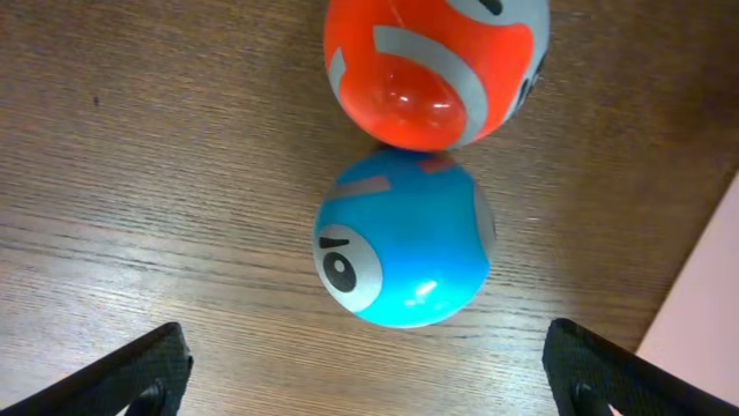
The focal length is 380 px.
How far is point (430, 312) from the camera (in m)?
0.110
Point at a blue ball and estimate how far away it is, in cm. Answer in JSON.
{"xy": [404, 232], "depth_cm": 10.3}
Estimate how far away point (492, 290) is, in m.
0.171
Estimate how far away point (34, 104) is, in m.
0.151
